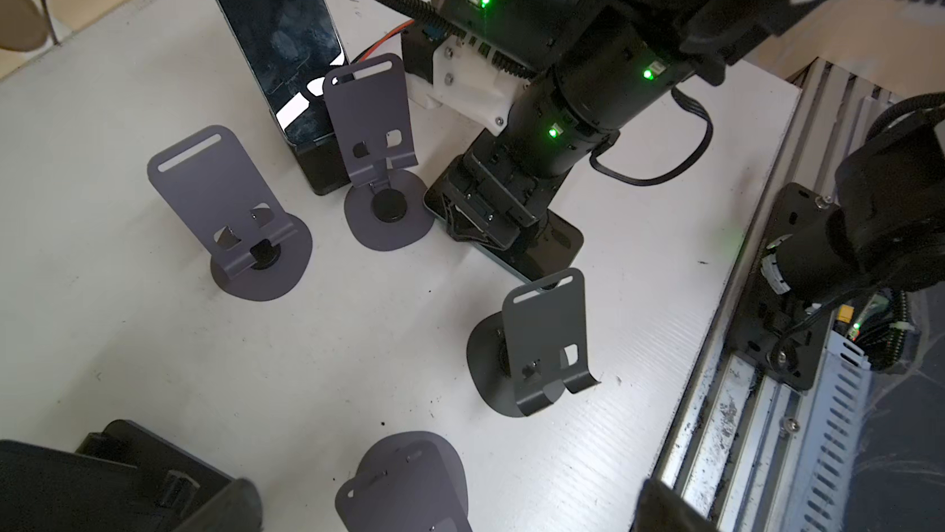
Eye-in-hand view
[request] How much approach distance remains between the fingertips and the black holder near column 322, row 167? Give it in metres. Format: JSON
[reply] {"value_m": 0.286}
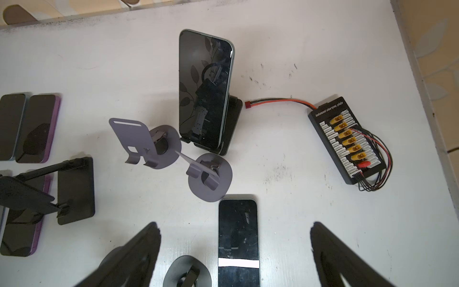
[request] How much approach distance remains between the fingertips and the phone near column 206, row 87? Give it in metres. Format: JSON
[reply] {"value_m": 0.160}
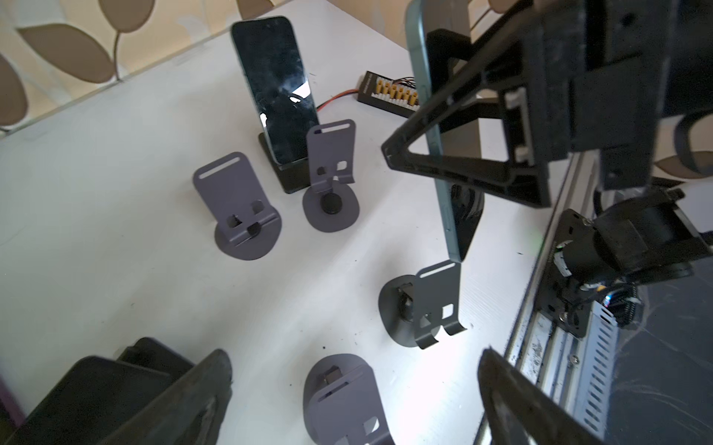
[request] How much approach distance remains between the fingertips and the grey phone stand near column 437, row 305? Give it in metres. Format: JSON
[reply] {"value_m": 0.133}
